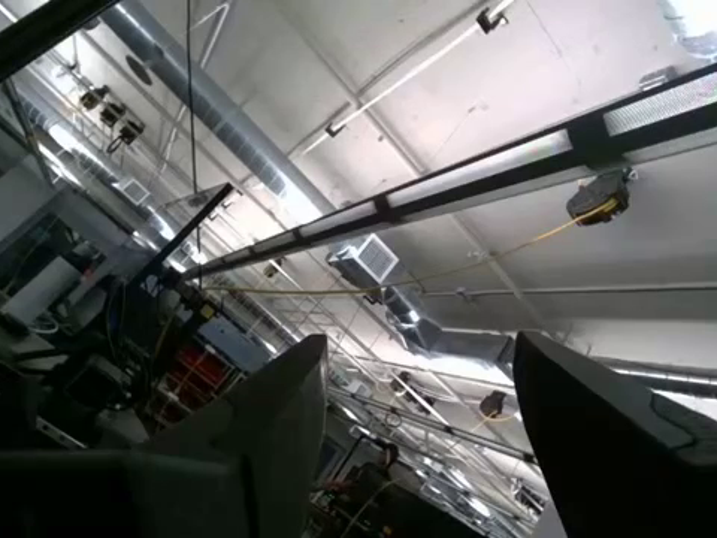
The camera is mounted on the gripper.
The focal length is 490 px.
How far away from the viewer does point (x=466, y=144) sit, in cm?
around 252.5 centimeters

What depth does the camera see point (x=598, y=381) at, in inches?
around 3.0 inches

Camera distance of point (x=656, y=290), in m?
around 2.606 meters

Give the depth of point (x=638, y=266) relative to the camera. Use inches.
around 100.4 inches

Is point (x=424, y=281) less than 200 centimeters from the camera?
no

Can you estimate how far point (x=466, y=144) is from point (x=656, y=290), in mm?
around 1331 millimeters

